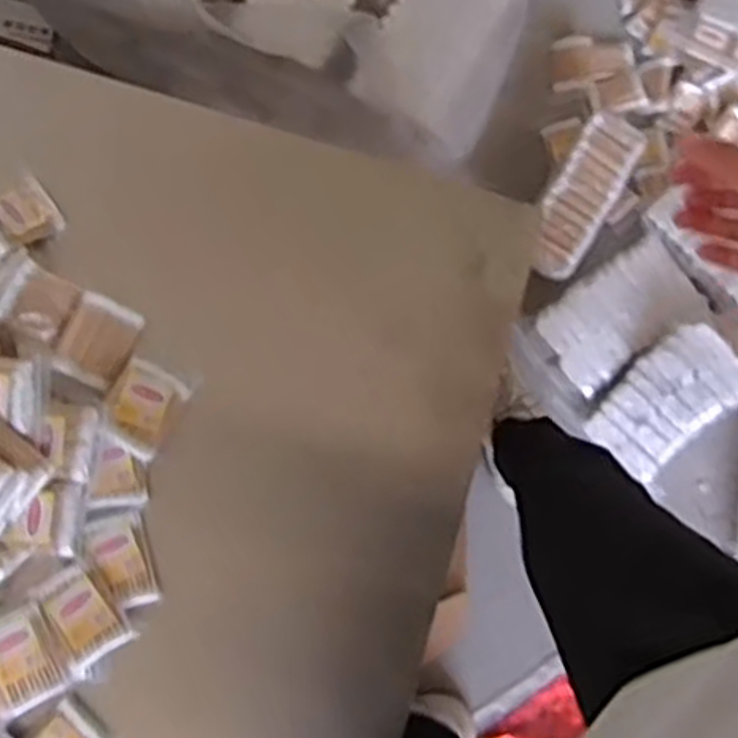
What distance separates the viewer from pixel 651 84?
4.427 feet

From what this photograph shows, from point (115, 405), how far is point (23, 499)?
102 mm

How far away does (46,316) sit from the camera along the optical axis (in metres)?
0.79

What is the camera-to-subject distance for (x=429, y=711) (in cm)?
125.5

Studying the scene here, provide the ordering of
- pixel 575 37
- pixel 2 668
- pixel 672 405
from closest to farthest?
1. pixel 2 668
2. pixel 672 405
3. pixel 575 37

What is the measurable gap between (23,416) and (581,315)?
77.7cm

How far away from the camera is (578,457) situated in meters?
1.14

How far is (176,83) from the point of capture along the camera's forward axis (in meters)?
1.21

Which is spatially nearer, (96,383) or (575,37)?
(96,383)

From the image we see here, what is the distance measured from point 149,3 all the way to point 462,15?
1.077 ft

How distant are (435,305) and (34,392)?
349 millimetres

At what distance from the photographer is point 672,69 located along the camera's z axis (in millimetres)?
1334

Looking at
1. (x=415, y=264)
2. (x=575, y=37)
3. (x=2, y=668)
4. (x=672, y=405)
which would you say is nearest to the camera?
(x=2, y=668)

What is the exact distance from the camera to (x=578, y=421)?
1.30 meters

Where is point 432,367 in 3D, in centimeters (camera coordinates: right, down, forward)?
(5.6, -0.2, 86.4)

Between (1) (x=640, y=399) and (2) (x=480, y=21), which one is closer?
(2) (x=480, y=21)

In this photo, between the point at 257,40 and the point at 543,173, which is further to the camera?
the point at 543,173

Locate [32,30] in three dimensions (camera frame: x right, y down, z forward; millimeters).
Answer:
(-482, -484, 1298)

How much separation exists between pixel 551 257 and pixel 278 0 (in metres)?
0.48

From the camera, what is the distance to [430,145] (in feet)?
3.34

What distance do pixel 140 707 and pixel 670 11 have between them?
1.14 m

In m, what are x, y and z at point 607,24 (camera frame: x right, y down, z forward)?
(0.351, -0.509, 1.393)

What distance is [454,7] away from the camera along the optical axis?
97.8cm
